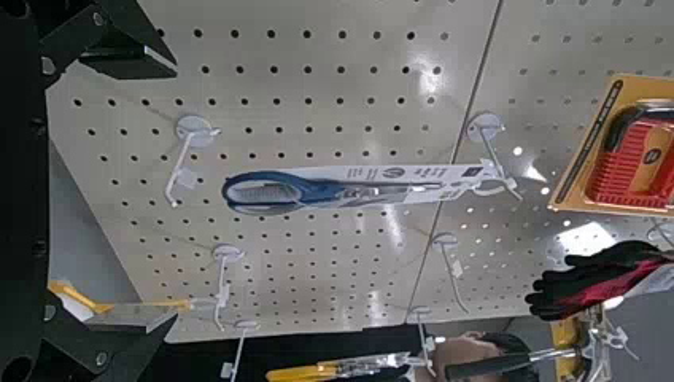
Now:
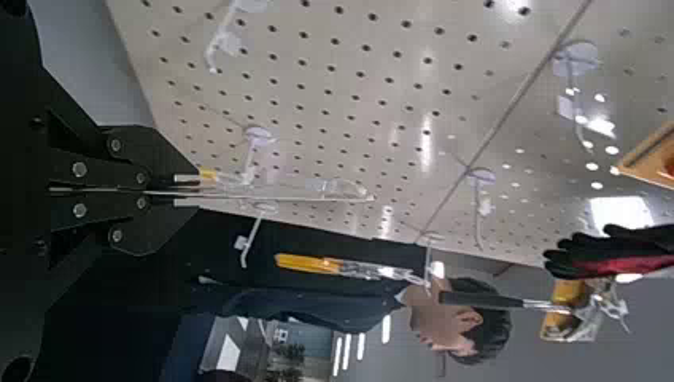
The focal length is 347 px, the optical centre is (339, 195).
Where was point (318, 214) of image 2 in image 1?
[302, 317]
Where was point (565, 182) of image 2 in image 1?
[520, 227]
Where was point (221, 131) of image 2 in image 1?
[189, 257]
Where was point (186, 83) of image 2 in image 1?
[149, 220]
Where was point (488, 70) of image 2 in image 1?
[419, 150]
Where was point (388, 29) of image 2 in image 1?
[324, 136]
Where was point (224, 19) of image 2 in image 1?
[179, 158]
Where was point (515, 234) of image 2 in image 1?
[496, 288]
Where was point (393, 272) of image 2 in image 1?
[392, 360]
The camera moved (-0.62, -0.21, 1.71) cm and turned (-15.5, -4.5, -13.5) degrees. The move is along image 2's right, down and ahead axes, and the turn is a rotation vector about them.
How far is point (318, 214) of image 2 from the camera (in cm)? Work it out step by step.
In image 1: (302, 317)
Lens distortion: small
With the camera's turn undone = (302, 317) rotated by (15.5, 4.5, 13.5) degrees = (315, 211)
Shift in x = 315 − 318 = -3 px, too small to triangulate
Estimated depth ≈ 56.7 cm
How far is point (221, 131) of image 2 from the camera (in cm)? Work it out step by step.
In image 1: (189, 257)
Lens distortion: small
With the camera's turn undone = (189, 257) rotated by (15.5, 4.5, 13.5) degrees = (221, 130)
Shift in y = 130 − 131 = -1 px, too small to triangulate
Estimated depth ≈ 43.3 cm
